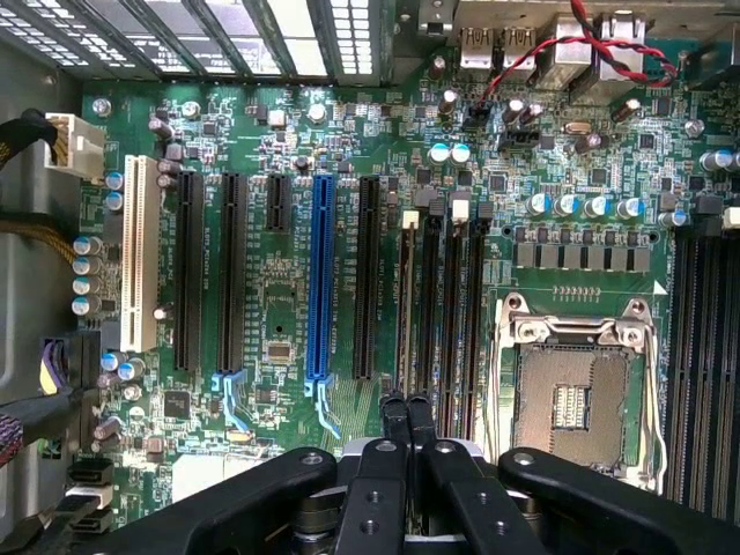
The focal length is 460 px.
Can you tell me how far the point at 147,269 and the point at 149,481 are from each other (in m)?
0.100

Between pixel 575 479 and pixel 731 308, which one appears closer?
pixel 575 479

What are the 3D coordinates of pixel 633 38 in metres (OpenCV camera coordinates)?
(0.101, -0.094, 0.173)

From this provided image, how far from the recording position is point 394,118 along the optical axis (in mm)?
206

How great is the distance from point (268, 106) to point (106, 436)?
6.57 inches

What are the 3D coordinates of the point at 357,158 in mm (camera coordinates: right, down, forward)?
(-5, -56, 206)

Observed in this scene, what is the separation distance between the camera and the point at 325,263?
19.8cm

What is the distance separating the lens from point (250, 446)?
8.31 inches

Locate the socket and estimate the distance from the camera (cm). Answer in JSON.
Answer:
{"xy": [570, 387], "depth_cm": 20.5}

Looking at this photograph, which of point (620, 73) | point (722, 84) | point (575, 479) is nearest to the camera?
point (575, 479)

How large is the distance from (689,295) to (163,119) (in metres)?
0.250

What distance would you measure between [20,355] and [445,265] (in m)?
0.184

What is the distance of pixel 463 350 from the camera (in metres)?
0.204

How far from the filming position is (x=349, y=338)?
209mm

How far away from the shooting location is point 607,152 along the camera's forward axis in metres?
0.203

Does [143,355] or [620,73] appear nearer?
[620,73]

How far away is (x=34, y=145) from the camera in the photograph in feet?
0.630

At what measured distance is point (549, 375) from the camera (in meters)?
0.205
